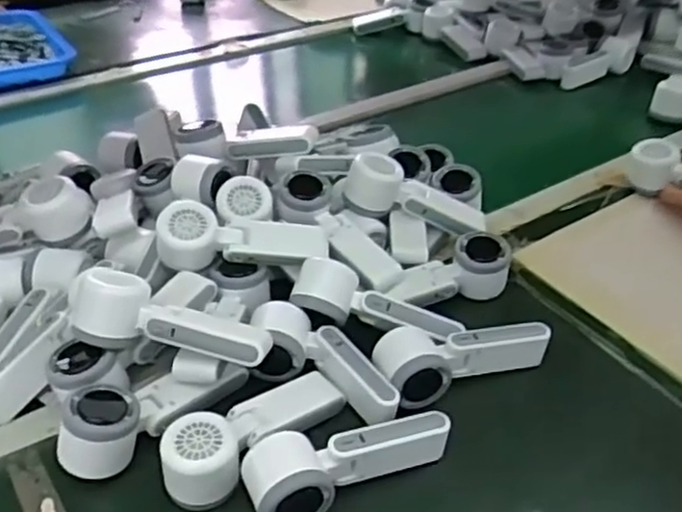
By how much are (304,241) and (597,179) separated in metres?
0.450

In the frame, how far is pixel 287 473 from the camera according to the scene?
1.673ft

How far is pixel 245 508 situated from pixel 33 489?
169 mm

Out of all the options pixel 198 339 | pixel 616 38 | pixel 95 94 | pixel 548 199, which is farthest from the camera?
pixel 95 94

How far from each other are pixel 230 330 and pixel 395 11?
3.173 ft

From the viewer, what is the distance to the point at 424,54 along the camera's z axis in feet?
4.536

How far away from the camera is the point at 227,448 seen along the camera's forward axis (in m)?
0.529

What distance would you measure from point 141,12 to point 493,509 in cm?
127.4

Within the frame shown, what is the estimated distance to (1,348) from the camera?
626 mm

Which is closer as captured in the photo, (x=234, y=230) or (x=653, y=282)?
(x=234, y=230)

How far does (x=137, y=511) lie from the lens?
0.539m

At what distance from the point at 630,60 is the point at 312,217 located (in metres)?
0.738

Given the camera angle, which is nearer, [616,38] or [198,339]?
[198,339]

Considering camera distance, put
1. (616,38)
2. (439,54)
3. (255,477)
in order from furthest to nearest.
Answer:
(439,54) → (616,38) → (255,477)

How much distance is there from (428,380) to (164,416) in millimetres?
227

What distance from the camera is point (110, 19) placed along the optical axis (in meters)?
1.434

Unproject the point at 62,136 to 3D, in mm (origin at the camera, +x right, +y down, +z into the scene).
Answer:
(-632, -271, 1592)

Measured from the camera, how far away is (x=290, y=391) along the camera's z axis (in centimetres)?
61.1

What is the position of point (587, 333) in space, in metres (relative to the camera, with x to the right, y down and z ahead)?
(0.242, 0.076, 0.688)

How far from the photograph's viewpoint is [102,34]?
1416 mm

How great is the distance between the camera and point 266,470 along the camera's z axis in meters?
0.516

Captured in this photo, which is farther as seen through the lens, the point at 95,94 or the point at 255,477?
the point at 95,94

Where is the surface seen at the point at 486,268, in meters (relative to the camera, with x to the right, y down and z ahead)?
(0.147, 0.012, 0.710)
